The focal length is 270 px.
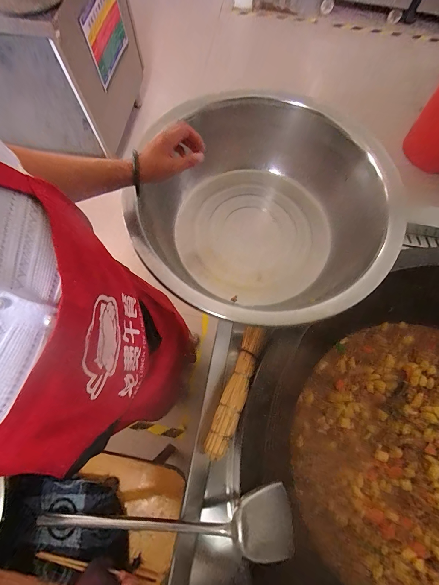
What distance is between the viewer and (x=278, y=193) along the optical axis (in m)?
0.776

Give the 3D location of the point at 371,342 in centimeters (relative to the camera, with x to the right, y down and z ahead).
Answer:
(45.7, 15.1, 82.4)

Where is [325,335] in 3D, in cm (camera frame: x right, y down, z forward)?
(31.3, 12.7, 81.2)

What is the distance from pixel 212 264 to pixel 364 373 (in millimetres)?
543

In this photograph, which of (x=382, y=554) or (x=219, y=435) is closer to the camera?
(x=219, y=435)

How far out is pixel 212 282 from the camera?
69.2 centimetres

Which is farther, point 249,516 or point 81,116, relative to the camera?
point 81,116

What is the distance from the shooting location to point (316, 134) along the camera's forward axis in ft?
2.225

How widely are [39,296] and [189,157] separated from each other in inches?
13.62

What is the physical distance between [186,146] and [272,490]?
0.657m

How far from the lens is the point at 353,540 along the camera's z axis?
669 millimetres

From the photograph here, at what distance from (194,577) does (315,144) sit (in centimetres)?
105.2

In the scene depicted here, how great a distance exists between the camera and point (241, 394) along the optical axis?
58.9 centimetres

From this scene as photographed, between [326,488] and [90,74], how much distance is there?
1.884 meters

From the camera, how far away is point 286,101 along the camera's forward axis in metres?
0.651

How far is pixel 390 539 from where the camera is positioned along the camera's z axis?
2.194 ft

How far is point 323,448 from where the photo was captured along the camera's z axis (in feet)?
2.397

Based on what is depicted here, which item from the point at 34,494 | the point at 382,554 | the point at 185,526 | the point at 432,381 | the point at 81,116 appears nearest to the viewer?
the point at 185,526

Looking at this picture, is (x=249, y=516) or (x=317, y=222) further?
(x=317, y=222)

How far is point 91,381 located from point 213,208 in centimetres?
59.2

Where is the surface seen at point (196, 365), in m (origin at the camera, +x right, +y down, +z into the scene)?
(-0.118, 0.371, 1.391)

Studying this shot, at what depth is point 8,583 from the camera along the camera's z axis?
0.323 meters

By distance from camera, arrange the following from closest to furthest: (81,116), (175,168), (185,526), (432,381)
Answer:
1. (175,168)
2. (185,526)
3. (432,381)
4. (81,116)
